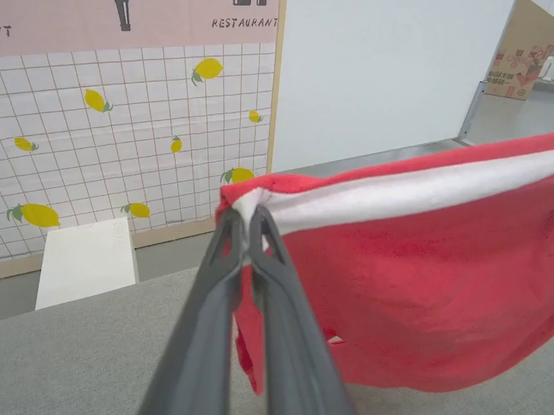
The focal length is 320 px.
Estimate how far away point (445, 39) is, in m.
1.241
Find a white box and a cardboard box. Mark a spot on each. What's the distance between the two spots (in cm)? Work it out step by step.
White box: at (85, 260), depth: about 81.8 cm
Cardboard box: at (525, 50), depth: about 221.8 cm
Gap in the image plane: about 278.4 cm
Depth gap = 221.8 - 81.8 = 140.0 cm
Distance = sqrt(gap in the image plane^2 + depth gap^2) = sqrt(278.4^2 + 140.0^2) = 311.6 cm
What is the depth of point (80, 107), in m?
0.746
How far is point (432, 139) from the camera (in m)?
1.550
